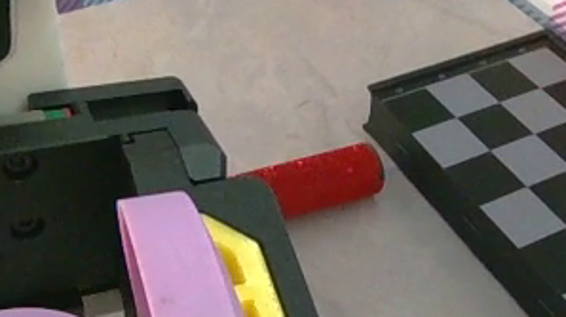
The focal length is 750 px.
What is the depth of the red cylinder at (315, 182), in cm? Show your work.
Actual size ≈ 3.9 cm
Opposite edges: (308, 156), (323, 210)
Size in the image = √((323 − 308)² + (210 − 156)²) = 56 px
Depth = focal length × actual size ÷ size in the image = 750 × 3.9 ÷ 56 = 52.2 cm
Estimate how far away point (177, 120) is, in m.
0.156
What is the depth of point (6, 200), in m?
0.142
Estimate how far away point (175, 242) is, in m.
0.087
